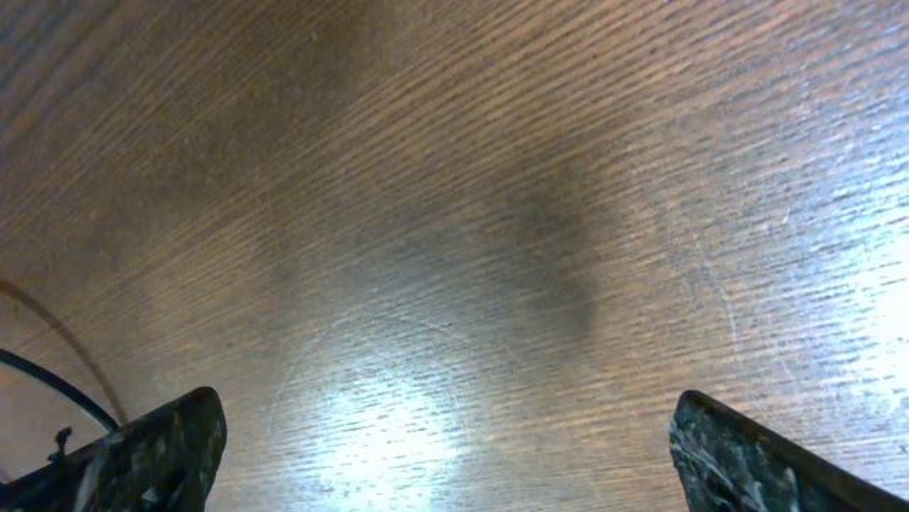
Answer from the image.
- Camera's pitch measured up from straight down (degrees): 28
